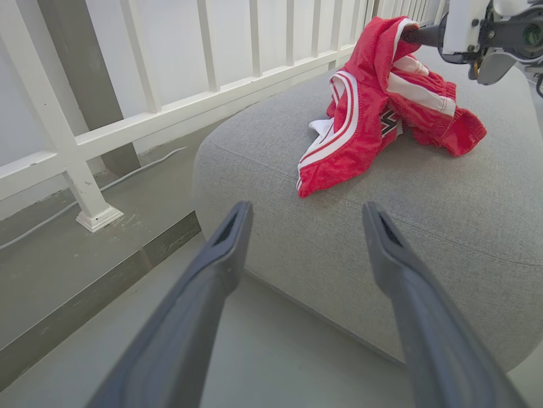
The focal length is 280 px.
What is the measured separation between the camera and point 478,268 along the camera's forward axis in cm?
26.8

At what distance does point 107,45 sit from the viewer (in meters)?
0.695

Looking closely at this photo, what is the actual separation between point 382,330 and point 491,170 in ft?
0.858

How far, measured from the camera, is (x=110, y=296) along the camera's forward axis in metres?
0.577

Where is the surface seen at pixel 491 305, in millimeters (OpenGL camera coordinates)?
(234, -109, -268)

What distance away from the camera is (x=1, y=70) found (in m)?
0.596

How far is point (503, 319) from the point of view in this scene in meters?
0.267

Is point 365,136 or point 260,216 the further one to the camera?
point 260,216

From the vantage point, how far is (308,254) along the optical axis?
373mm

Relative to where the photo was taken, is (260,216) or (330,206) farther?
(260,216)

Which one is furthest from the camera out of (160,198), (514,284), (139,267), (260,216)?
(160,198)

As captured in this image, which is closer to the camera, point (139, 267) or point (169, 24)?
point (139, 267)

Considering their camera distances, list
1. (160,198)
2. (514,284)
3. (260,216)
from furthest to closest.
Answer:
(160,198) → (260,216) → (514,284)

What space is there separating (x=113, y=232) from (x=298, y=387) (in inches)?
19.56

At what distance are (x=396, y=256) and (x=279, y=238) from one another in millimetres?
317

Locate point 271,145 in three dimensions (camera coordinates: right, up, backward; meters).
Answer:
(0.001, 0.086, -0.396)

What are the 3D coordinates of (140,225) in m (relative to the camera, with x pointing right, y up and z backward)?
(-0.295, -0.049, -0.651)

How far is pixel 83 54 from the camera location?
0.657 metres

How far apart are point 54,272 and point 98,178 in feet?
1.087

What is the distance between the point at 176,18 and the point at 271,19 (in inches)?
14.24

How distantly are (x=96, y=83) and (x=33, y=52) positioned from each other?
28.4cm

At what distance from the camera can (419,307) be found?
66 millimetres

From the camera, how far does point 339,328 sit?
0.481m
